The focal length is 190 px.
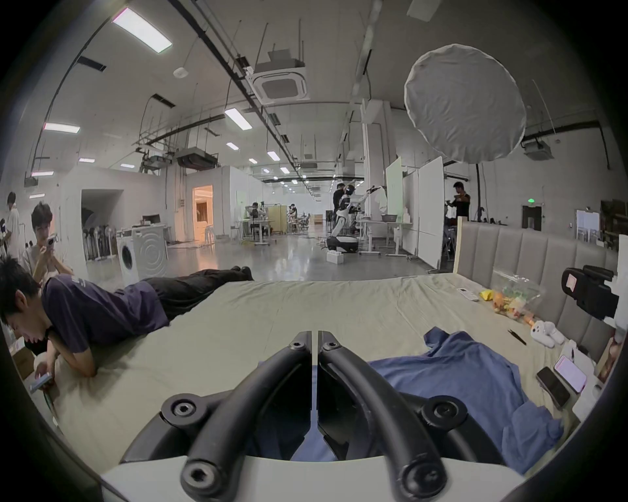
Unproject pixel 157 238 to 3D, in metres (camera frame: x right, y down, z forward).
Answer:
(-2.167, -0.190, 1.976)

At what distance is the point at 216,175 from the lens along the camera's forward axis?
20.714 ft

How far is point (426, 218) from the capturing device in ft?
9.431

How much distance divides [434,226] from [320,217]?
5078 millimetres

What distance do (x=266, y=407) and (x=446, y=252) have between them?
177.18 inches

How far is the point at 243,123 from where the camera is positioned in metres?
3.874

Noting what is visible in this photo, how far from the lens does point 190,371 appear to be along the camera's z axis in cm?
34.4

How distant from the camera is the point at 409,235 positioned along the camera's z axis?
12.171ft

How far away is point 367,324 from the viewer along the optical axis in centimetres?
59.9

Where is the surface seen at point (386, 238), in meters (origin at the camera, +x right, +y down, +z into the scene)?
(2.038, -0.380, 5.007)

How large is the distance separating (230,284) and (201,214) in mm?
7152

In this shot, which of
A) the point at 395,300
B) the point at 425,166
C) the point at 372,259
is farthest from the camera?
the point at 372,259

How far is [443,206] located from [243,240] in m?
5.822

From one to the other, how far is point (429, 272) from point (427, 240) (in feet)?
2.102

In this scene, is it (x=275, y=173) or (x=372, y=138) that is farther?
(x=275, y=173)

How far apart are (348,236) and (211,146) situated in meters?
6.376

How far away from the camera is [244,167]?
282.72 inches

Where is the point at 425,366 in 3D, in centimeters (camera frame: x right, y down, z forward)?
(28.2, 29.2, 35.9)

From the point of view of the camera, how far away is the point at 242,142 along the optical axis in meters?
6.458

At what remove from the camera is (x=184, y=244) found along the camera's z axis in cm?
562.5

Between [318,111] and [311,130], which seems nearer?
[318,111]

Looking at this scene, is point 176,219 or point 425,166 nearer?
point 425,166

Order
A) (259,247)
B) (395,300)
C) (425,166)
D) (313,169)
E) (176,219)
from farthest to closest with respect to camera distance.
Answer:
1. (313,169)
2. (176,219)
3. (259,247)
4. (425,166)
5. (395,300)
